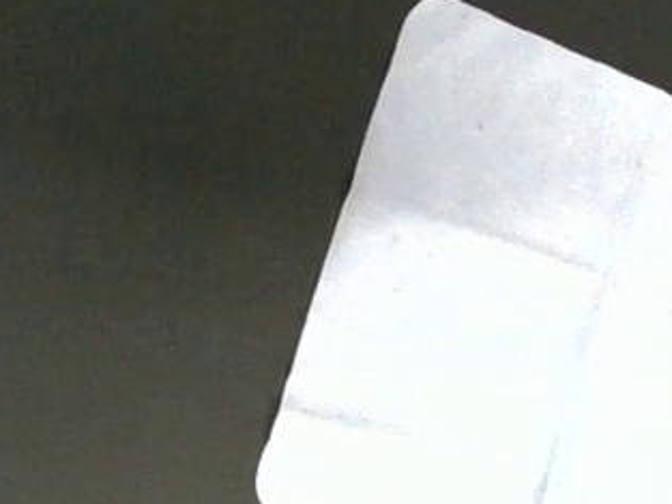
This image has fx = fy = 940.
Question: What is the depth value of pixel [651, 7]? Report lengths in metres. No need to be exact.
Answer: 0.25 metres

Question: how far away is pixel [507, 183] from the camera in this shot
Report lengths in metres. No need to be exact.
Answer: 0.24 metres

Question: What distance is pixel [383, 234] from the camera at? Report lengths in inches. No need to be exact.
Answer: 9 inches

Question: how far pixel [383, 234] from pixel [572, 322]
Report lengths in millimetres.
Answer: 55 millimetres

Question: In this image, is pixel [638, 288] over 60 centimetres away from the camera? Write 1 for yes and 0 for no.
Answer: 0

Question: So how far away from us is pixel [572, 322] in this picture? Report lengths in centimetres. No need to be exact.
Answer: 24 centimetres

